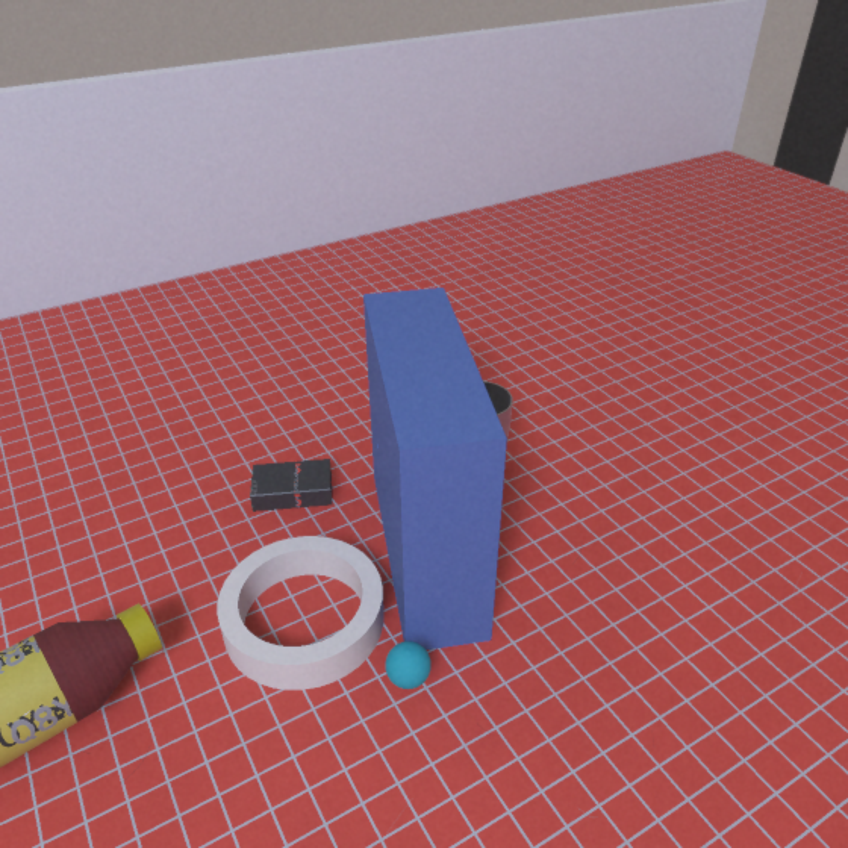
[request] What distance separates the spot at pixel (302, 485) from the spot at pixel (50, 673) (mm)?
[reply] About 212mm.
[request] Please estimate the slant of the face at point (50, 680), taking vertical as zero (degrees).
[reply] About 49 deg.
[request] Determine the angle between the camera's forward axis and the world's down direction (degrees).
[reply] About 53 deg.
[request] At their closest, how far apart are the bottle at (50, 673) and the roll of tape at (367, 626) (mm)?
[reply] About 34mm.
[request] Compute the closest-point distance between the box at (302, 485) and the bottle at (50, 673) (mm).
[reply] About 121mm.
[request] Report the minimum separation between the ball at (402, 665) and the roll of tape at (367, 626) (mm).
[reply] About 16mm.
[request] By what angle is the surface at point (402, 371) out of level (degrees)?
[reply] About 0 deg.
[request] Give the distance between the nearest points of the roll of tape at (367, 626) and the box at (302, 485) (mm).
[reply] About 53mm.
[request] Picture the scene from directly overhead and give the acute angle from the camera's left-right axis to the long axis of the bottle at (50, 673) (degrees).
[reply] About 40 deg.
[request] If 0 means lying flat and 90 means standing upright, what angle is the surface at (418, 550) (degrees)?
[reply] About 90 deg.
